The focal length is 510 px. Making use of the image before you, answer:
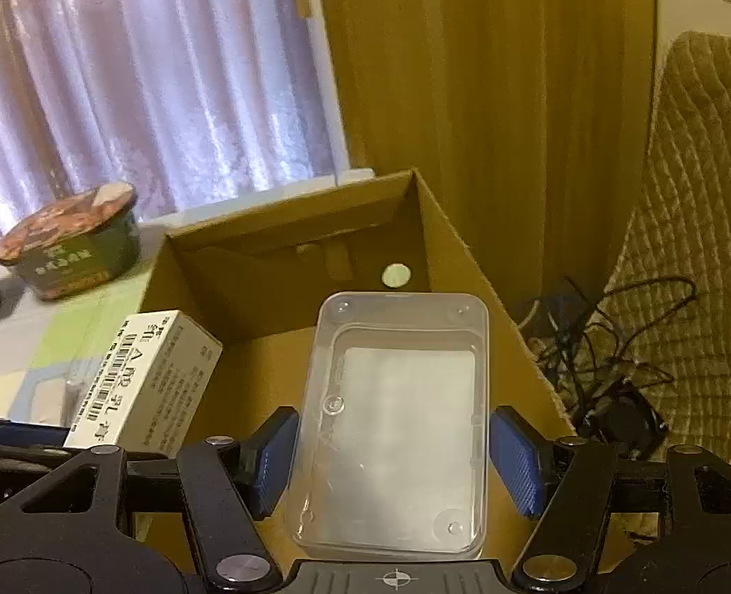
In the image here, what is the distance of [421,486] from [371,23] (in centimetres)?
58.8

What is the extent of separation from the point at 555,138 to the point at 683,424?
45.6cm

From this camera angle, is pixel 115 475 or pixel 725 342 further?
pixel 725 342

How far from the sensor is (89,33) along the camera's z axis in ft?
3.887

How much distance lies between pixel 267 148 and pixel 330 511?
4.905 feet

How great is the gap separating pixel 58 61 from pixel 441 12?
121.2 centimetres

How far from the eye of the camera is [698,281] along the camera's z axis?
0.585 meters

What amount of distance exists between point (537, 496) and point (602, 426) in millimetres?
681

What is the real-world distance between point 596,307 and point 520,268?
0.465 feet

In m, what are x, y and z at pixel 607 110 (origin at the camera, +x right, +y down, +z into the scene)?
(0.342, -0.265, 0.650)

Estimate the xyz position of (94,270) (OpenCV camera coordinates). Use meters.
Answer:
(-0.334, -0.032, 0.581)

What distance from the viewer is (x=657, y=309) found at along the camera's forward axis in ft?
2.211

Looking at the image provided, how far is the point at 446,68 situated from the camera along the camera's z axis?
0.610m

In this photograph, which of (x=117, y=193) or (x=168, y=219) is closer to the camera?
(x=117, y=193)

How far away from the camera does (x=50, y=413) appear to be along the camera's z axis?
0.419 meters

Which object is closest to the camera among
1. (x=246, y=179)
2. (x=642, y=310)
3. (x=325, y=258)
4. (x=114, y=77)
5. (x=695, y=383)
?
(x=325, y=258)

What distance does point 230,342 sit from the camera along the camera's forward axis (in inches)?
18.60

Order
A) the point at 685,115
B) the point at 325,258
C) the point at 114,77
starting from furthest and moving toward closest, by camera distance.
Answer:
1. the point at 114,77
2. the point at 685,115
3. the point at 325,258

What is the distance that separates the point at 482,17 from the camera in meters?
0.569

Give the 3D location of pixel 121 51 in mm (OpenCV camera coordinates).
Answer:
(-696, -687, 1241)

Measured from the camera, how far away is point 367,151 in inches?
26.57

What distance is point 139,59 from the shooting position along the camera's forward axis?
4.163 feet

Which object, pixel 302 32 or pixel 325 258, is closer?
pixel 325 258
